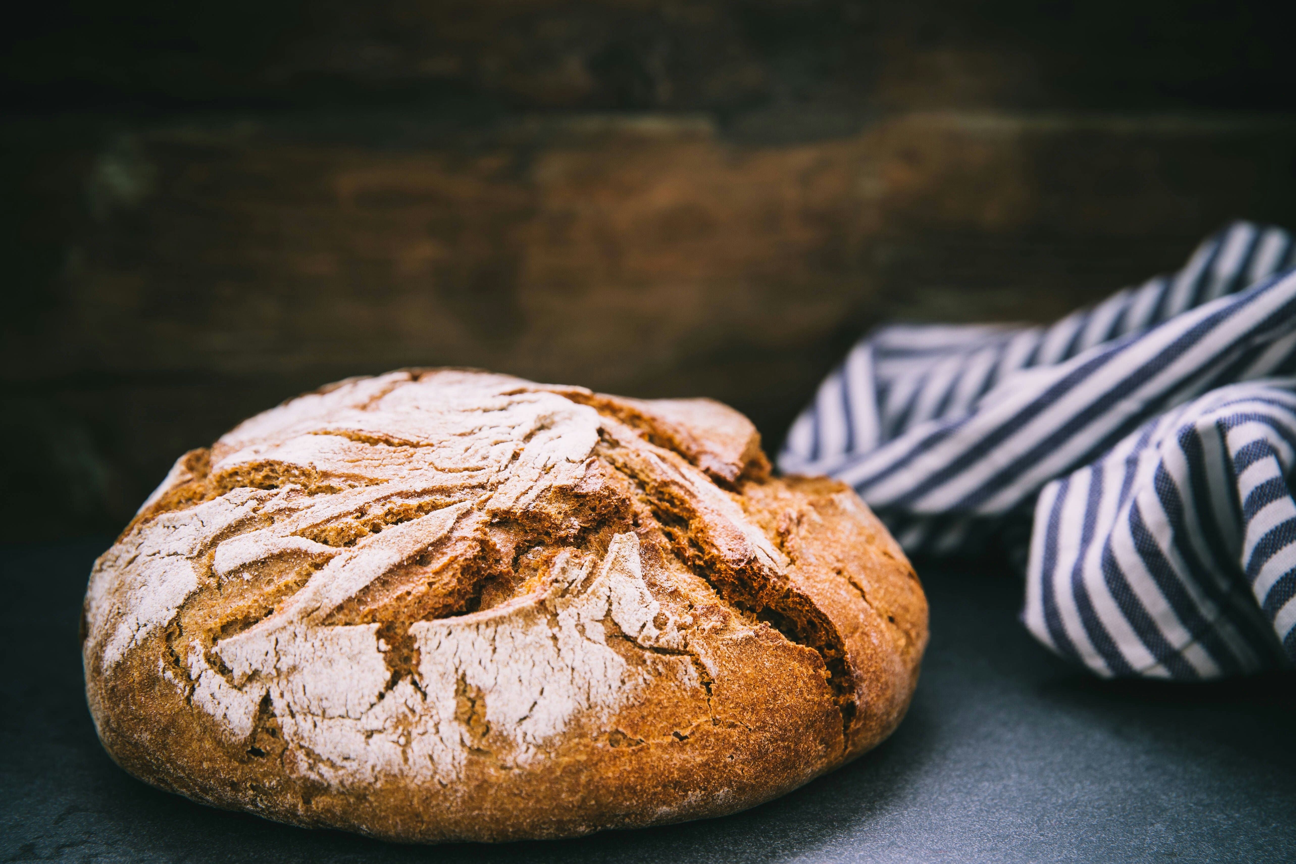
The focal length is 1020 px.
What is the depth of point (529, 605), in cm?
26.1
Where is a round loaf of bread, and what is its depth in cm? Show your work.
Position in the image: (497, 615)
Edge pixels: (88, 615), (924, 615)
Span in pixels = 924 − 88 = 836 px
Physical span ≈ 22.5 cm
Depth = focal length × physical span ÷ span in pixels = 1020 × 22.5 ÷ 836 = 27.5 cm
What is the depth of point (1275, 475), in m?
0.31
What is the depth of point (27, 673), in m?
0.35
